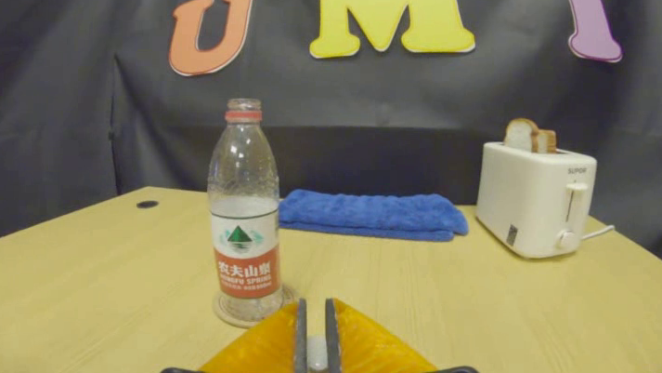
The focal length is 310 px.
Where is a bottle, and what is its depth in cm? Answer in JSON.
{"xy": [243, 173], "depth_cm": 24.0}
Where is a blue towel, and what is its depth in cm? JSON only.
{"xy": [416, 217], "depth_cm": 53.4}
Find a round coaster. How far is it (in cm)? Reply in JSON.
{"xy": [223, 313], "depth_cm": 27.8}
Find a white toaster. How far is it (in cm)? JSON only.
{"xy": [536, 184], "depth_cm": 34.1}
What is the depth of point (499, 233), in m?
0.442
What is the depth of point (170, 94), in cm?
78.7
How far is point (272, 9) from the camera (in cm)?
66.6
